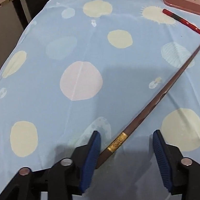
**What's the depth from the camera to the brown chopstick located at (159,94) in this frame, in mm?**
That's 144 millimetres.

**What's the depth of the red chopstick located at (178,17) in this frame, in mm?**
207 millimetres, roughly.

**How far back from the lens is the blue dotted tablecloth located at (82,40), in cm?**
The camera is 18.4 centimetres from the blue dotted tablecloth located at (82,40).

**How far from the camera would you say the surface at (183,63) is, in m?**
It's 0.163 metres away.

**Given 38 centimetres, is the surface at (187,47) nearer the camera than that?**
Yes

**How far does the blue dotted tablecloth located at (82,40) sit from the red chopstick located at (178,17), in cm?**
Just about 17.6 centimetres.

